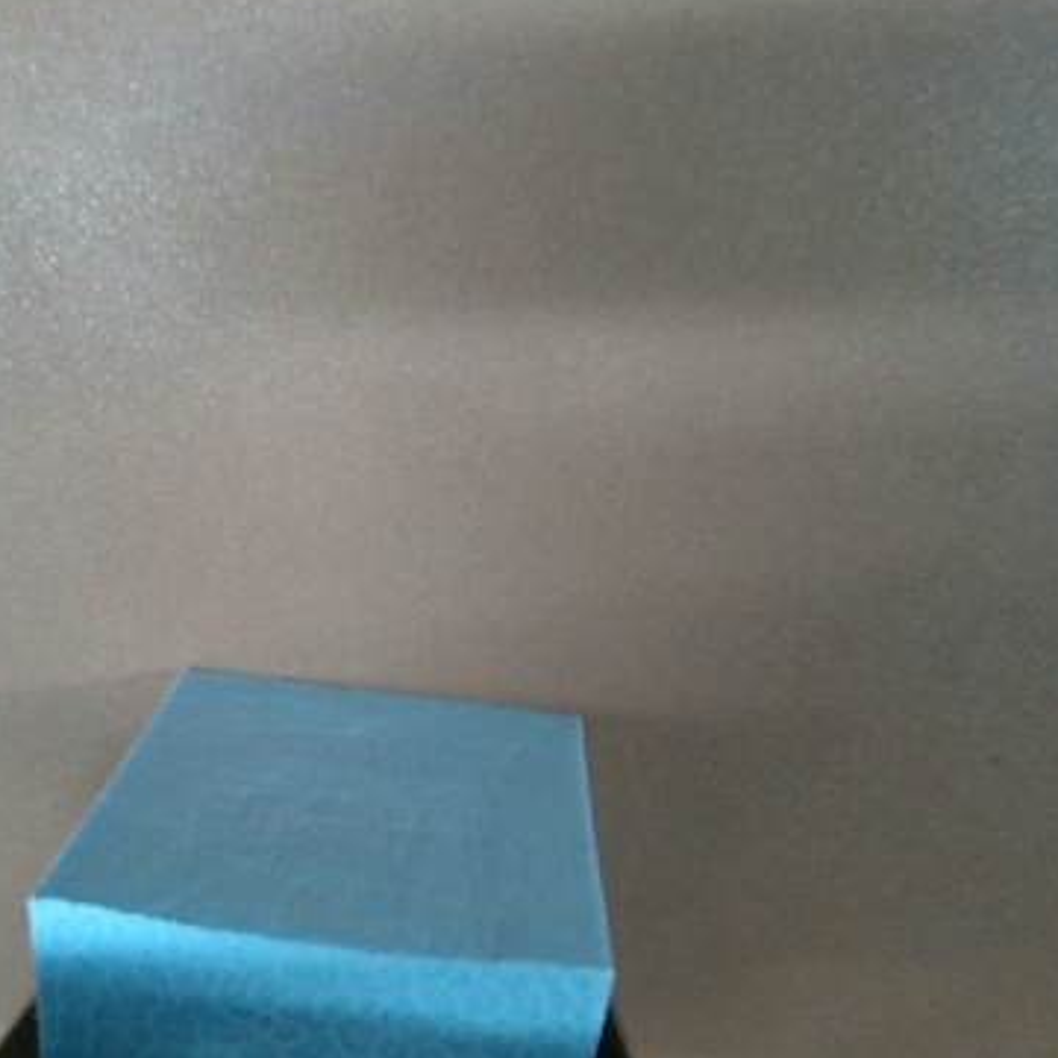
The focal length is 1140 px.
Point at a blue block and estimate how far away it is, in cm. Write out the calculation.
Location: (318, 930)
Endpoints: (39, 997), (609, 997)
Size in pixels = 609 - 39 = 570 px
Actual size ≈ 5.8 cm
Depth = focal length × actual size / size in pixels = 1140 × 5.8 / 570 = 11.6 cm
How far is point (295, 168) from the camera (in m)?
0.140
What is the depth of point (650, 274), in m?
0.140
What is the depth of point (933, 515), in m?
0.146
